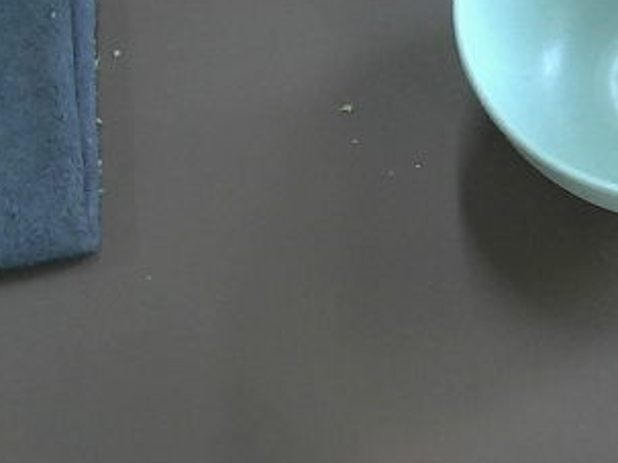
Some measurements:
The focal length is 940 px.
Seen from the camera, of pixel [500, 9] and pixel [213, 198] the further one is pixel [213, 198].
